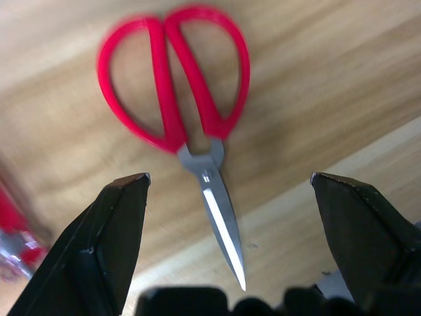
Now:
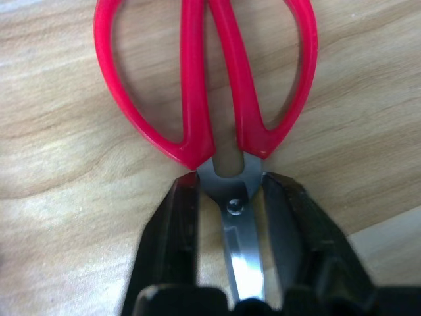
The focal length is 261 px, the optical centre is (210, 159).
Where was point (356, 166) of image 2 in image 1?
[295, 134]
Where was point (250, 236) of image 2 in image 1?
[223, 194]
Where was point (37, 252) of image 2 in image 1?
hidden
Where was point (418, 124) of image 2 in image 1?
[336, 97]
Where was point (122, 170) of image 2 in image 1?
[128, 160]
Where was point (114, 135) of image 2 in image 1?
[119, 137]
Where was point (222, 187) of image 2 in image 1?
[198, 162]
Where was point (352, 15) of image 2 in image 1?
[275, 28]
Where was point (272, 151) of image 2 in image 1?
[228, 134]
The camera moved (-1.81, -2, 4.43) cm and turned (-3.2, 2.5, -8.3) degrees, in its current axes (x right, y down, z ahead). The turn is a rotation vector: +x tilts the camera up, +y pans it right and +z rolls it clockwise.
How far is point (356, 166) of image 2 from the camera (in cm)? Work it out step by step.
Same point in image 1: (295, 134)
Lens distortion: small
Without the rotation = (295, 134) rotated by (3.2, -2.5, 8.3) degrees = (287, 131)
Disparity in x = 287 - 356 = -69 px
Pixels from centre = 287 - 210 = 77 px
Depth = (focal length * move right - pixels from centre * move ahead) / disparity = (261 * (-1.81) - 77 * 4.43) / (-69) = (-472.41 - 341.11) / (-69) = -813.52 / (-69) = 11.8 cm
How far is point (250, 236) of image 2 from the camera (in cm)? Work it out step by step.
Same point in image 1: (223, 194)
Lens distortion: small
Without the rotation = (223, 194) rotated by (3.2, -2.5, 8.3) degrees = (207, 180)
Disparity in y = 180 - 236 = -56 px
Pixels from centre = 180 - 159 = 21 px
Depth = (focal length * move down - pixels from centre * move ahead) / disparity = (261 * (-2) - 21 * 4.43) / (-56) = (-522 - 93.03) / (-56) = -615.03 / (-56) = 11.0 cm
